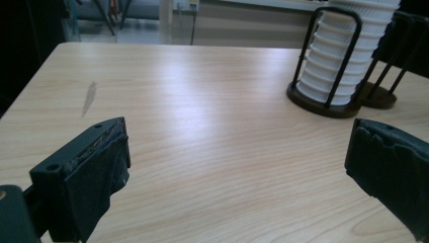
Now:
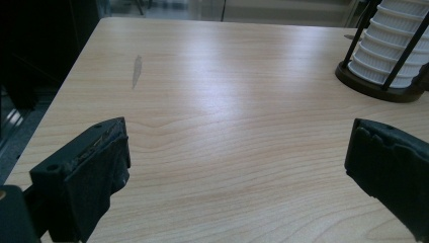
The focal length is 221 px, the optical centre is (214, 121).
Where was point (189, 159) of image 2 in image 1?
[132, 188]
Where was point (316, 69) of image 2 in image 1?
[269, 89]
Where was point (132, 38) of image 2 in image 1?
[89, 64]
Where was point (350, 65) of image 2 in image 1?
[298, 85]
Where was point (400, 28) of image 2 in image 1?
[332, 53]
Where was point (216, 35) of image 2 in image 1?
[176, 59]
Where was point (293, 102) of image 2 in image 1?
[244, 123]
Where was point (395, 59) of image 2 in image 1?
[332, 80]
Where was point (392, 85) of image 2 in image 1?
[332, 103]
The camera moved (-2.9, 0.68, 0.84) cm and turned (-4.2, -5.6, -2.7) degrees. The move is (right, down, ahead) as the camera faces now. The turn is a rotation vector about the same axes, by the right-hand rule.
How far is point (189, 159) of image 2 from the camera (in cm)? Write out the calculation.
Match in image 1: (132, 188)
Lens distortion: small
With the camera's turn undone = (132, 188) rotated by (4.2, 5.6, 2.7) degrees = (155, 166)
Parallax in x = 155 - 189 = -34 px
Pixels from centre = 155 - 214 = -59 px
Depth = (focal length · move right - pixels from centre · move ahead) / parallax = (221 · (-2.9) - (-59) · 0.84) / (-34) = (-640.9 - (-49.56)) / (-34) = -591.34 / (-34) = 17.4 cm
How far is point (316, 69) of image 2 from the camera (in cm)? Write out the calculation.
Match in image 1: (269, 89)
Lens distortion: small
With the camera's turn undone = (269, 89) rotated by (4.2, 5.6, 2.7) degrees = (295, 74)
Parallax in x = 295 - 316 = -21 px
Pixels from centre = 295 - 214 = 81 px
Depth = (focal length · move right - pixels from centre · move ahead) / parallax = (221 · (-2.9) - 81 · 0.84) / (-21) = (-640.9 - 68.04) / (-21) = -708.94 / (-21) = 33.8 cm
